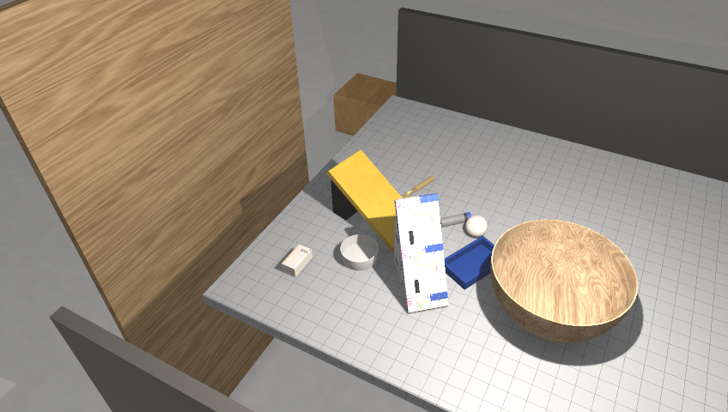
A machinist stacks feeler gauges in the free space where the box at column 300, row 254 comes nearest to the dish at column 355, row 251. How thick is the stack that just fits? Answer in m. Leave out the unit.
0.054

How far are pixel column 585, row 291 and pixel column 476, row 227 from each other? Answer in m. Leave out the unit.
0.222

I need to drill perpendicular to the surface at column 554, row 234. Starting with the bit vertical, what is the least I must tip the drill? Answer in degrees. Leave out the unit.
78

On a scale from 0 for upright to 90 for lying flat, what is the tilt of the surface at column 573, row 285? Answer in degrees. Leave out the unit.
47

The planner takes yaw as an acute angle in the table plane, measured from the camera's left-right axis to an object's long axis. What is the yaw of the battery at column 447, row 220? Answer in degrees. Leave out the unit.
16

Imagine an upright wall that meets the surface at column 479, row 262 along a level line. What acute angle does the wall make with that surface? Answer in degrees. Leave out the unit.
90

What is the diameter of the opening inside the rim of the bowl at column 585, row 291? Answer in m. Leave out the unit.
0.219

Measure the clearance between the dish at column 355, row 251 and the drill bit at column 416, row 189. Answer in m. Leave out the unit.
0.126

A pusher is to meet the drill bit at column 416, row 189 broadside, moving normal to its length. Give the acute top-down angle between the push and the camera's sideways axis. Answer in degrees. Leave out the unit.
47

